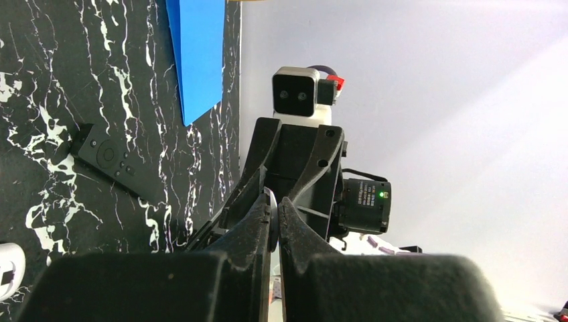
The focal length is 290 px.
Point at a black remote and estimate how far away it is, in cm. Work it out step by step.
Location: (95, 149)
Opposite edges: (110, 178), (127, 150)
Apparent size = √((127 - 110)² + (178 - 150)²) = 33 px
Physical size ≈ 3.7 cm
Distance from the camera = focal length × physical size / apparent size = 290 × 3.7 / 33 = 32.5 cm
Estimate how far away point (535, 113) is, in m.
0.640
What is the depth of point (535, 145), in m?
0.663
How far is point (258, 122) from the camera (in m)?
0.264
